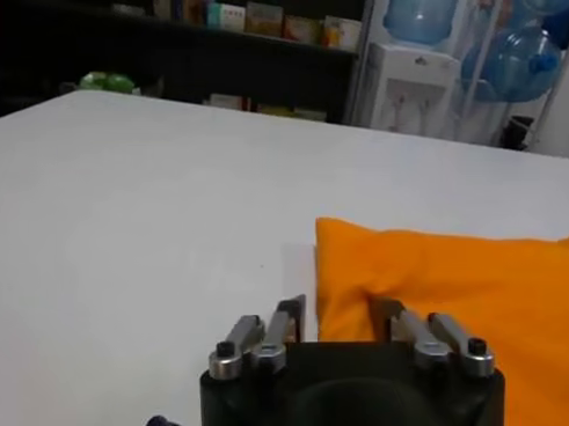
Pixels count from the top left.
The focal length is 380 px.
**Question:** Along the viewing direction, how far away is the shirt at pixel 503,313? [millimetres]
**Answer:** Estimated at 231 millimetres.

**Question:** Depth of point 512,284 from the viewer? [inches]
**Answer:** 10.0 inches, roughly.

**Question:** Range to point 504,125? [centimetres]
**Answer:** 181.0 centimetres.

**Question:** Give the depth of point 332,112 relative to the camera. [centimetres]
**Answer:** I'd say 180.7 centimetres.

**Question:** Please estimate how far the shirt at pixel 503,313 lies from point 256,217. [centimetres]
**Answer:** Roughly 20.5 centimetres in a straight line.

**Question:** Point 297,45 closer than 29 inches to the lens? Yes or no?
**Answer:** No.

